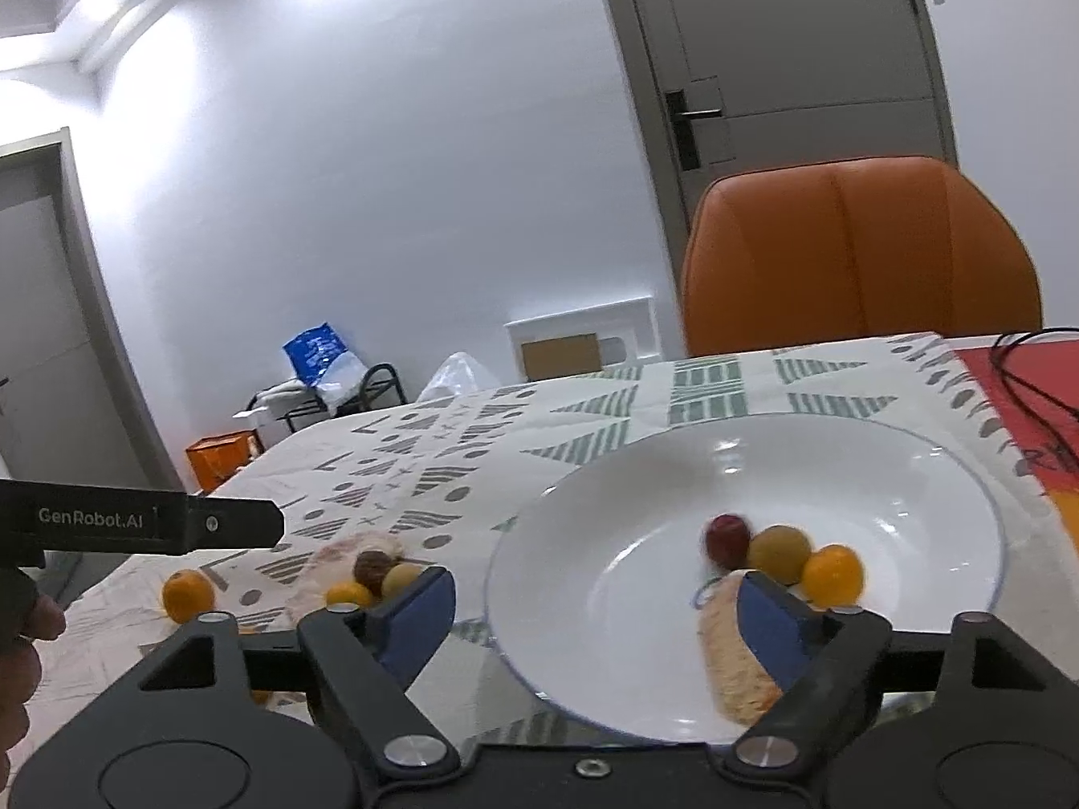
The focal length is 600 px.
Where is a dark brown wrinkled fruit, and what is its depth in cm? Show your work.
Pixel: (729, 530)
Endpoints: (721, 567), (732, 514)
Span in pixels = √((732 − 721)² + (567 − 514)²) = 54 px
Actual span ≈ 2.4 cm
Distance = focal length × actual span / span in pixels = 600 × 2.4 / 54 = 26.7 cm
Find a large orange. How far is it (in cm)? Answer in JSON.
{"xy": [185, 595], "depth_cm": 30.9}
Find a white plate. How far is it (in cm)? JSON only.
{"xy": [596, 577], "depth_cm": 27.0}
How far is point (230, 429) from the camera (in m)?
2.37
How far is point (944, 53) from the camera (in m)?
1.17
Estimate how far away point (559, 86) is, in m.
1.52
